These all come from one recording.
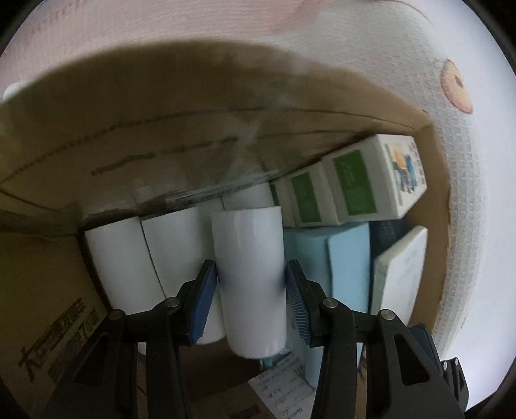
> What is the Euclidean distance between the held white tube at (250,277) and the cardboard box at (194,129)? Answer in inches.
2.9in
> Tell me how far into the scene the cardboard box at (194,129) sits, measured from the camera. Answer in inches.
2.0in
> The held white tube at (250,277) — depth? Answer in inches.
3.8in
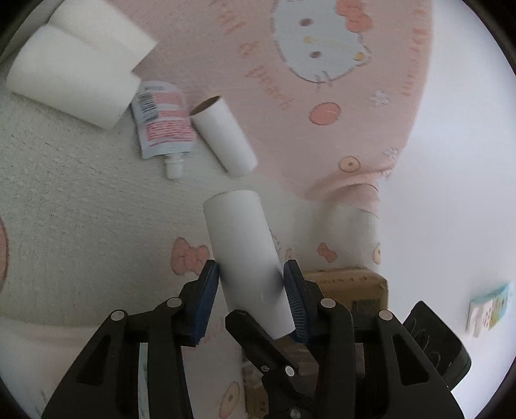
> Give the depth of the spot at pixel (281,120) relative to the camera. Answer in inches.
11.7in
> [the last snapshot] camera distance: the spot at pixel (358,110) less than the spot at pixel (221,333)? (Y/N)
N
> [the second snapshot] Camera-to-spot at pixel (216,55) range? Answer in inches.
6.2in
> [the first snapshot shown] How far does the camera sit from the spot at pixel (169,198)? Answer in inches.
4.2in
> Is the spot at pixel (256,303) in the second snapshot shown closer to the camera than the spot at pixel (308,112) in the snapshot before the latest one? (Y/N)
N
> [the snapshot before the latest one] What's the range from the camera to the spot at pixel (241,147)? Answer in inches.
3.0in
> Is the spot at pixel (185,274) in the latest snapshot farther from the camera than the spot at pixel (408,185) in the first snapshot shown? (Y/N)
Y
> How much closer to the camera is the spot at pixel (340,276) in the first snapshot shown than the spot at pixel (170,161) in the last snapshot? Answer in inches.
1.3in
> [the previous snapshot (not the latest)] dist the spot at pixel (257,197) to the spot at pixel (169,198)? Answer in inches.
3.2in
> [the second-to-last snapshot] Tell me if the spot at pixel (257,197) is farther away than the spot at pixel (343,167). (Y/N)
Y
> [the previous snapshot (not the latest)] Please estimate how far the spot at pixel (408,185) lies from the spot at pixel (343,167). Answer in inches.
1.9in
